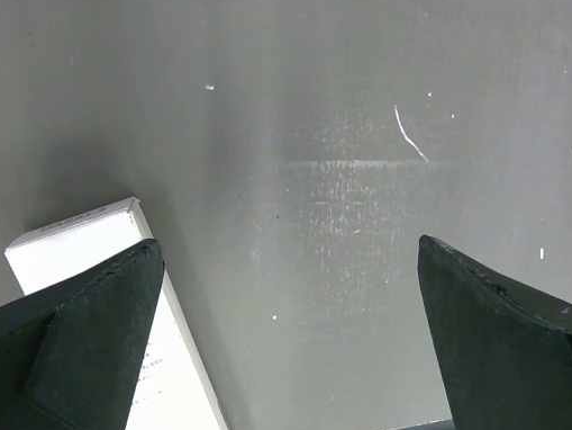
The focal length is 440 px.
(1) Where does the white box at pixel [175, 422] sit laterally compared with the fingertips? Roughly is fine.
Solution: Approximately 2 inches to the left.
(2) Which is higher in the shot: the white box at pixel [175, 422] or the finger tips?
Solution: The finger tips are higher in the shot.
